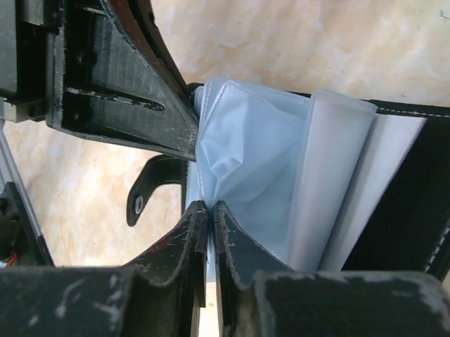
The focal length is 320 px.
### Give the distance from the end effector fingertips to the card holder at pixel x=432, y=202. Give it in cm. Just the number.
9.8

